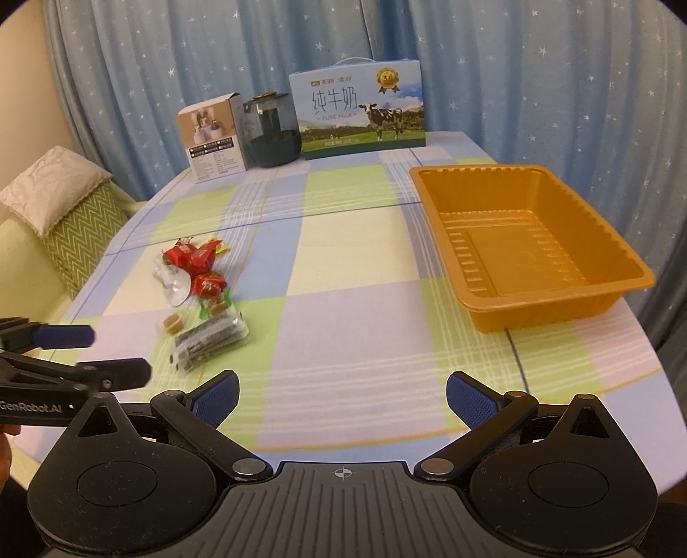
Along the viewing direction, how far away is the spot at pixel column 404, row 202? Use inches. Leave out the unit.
18.6

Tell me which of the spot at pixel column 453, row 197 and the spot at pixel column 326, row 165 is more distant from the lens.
spot at pixel column 326, row 165

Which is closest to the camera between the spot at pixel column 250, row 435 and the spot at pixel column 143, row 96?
spot at pixel column 250, row 435

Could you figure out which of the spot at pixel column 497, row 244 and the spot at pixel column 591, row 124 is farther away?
spot at pixel column 591, row 124

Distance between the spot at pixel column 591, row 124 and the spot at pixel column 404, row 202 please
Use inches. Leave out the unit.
29.0

